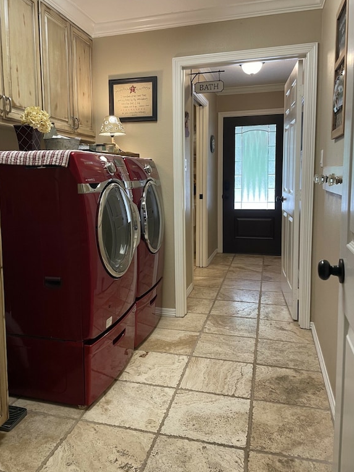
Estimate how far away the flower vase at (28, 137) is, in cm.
215.8
